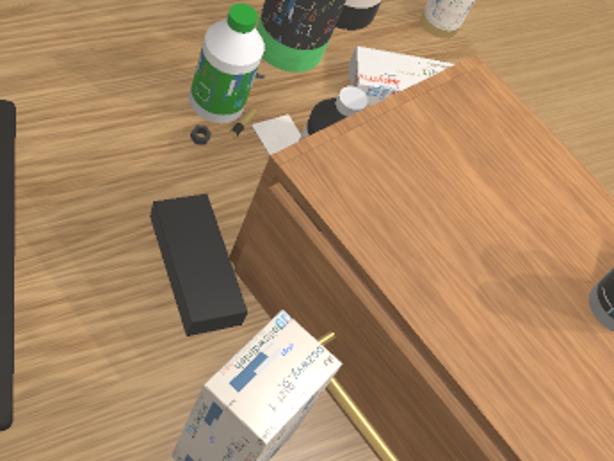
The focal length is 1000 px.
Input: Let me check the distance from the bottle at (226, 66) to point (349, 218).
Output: About 262 millimeters
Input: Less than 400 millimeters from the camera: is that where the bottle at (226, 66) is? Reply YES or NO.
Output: NO
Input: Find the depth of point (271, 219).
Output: About 897 millimeters
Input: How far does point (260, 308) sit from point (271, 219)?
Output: About 136 millimeters
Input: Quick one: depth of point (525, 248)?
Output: About 896 millimeters
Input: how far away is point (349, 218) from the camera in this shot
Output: About 862 millimeters
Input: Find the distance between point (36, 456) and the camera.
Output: About 865 millimeters
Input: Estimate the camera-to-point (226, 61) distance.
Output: About 1026 millimeters
